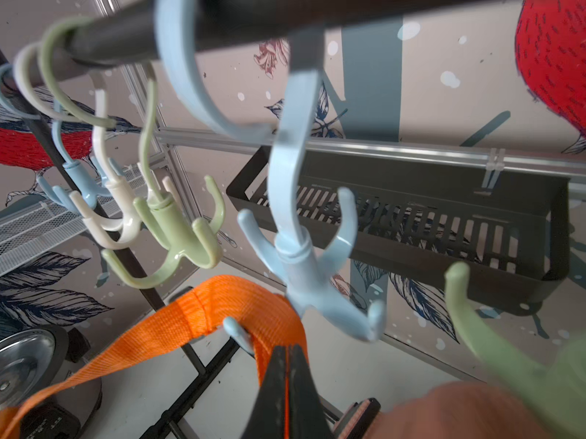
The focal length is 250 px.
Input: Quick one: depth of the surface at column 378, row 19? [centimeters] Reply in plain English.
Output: From the lens, the surface at column 378, row 19 is about 4.5 centimeters away.
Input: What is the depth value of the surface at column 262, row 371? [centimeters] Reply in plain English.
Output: The surface at column 262, row 371 sits 12.7 centimeters from the camera.
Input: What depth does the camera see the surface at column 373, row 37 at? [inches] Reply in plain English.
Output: From the lens, the surface at column 373, row 37 is about 13.2 inches away.
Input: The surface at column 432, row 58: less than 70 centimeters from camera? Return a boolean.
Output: True
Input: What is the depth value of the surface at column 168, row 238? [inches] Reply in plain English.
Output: The camera is separated from the surface at column 168, row 238 by 6.4 inches.
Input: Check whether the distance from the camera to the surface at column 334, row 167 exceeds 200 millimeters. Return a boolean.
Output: True
